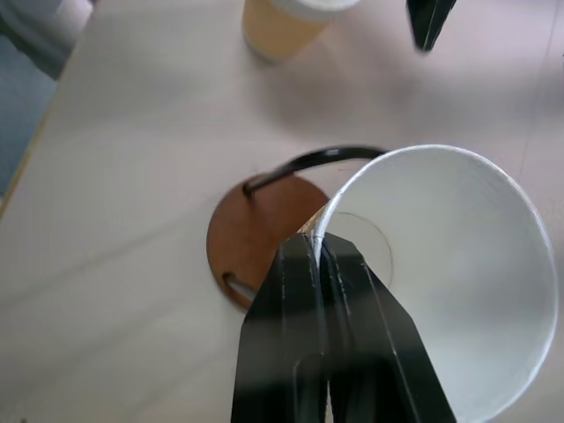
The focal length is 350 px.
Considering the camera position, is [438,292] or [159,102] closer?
[438,292]

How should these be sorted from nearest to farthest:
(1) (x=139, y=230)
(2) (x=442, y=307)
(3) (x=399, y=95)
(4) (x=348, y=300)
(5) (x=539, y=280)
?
(4) (x=348, y=300) → (5) (x=539, y=280) → (2) (x=442, y=307) → (1) (x=139, y=230) → (3) (x=399, y=95)

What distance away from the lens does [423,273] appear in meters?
0.146

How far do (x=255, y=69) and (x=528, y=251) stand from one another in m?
0.219

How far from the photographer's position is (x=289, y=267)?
7.2 centimetres

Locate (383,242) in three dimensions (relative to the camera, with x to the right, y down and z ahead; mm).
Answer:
(51, 14, 169)

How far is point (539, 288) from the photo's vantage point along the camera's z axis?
0.335 ft

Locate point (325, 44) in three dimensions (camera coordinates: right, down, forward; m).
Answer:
(0.038, -0.138, 0.282)

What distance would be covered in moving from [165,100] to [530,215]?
219mm

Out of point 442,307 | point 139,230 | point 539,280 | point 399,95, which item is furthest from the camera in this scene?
point 399,95

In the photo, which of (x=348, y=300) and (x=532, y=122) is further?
(x=532, y=122)

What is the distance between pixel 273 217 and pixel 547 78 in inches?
13.74

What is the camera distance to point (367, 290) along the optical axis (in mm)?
68

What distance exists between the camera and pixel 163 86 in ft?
0.786

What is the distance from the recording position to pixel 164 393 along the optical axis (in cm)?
23.1

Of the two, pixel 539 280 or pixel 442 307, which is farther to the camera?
pixel 442 307

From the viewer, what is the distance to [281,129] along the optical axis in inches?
10.46

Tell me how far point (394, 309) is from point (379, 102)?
264mm

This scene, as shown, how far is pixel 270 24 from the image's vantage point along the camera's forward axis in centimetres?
22.4

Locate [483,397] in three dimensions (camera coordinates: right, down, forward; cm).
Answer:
(5.4, 4.9, 9.2)

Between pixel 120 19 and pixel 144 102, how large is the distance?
0.192 ft

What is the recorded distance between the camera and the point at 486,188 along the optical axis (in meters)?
0.103

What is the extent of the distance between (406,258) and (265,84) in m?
0.173
